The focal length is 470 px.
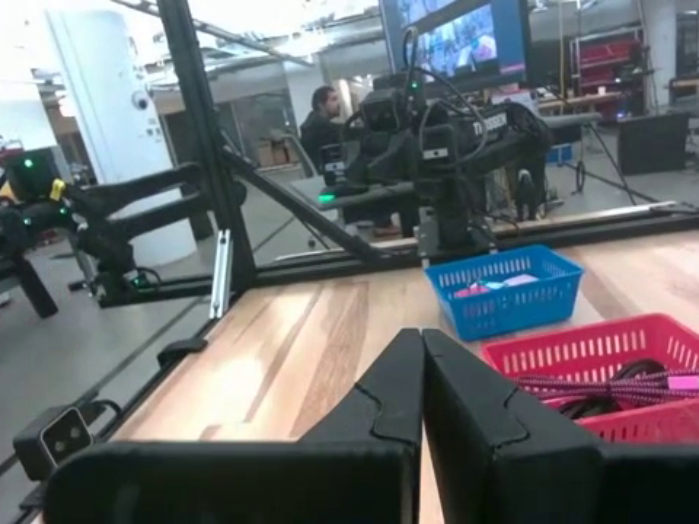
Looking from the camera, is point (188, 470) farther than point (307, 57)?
No

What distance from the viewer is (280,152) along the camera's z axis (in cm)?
403.3

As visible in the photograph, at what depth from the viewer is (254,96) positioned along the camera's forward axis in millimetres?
3926

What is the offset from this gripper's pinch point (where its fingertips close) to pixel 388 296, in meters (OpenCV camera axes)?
(0.039, 0.029, 0.562)

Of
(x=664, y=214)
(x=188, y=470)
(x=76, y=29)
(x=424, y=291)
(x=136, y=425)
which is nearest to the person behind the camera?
(x=188, y=470)

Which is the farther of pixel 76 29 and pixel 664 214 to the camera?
pixel 76 29

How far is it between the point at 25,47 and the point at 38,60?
114 mm

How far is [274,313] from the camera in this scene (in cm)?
68.7

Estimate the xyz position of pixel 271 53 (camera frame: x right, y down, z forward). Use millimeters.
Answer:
(-623, -1684, 3840)

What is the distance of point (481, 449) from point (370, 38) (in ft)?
13.851

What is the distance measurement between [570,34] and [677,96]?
99.1 cm

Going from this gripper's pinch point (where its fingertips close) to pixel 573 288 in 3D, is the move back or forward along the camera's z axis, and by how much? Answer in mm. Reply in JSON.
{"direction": "forward", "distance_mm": 380}

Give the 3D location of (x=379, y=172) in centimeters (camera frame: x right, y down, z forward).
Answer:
(3.7, -10.9, 57.4)

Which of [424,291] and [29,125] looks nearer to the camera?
[424,291]

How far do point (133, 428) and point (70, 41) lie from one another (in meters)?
3.626

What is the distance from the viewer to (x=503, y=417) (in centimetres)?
6.4

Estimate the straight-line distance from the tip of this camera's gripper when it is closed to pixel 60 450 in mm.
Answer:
423

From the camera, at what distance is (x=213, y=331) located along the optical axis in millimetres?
673

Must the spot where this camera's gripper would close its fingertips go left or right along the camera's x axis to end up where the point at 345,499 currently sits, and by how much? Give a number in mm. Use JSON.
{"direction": "left", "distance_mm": 17}

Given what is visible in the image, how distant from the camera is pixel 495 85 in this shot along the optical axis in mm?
1139

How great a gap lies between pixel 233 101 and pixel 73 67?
1126mm

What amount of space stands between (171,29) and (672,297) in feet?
2.483

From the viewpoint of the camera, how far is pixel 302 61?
390.3 cm

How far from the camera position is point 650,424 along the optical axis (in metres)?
0.269

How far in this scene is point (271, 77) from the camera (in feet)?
12.837

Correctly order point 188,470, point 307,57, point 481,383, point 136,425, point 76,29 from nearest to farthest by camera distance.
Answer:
1. point 188,470
2. point 481,383
3. point 136,425
4. point 76,29
5. point 307,57

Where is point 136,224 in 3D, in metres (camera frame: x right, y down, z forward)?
(-0.344, -0.060, 0.781)
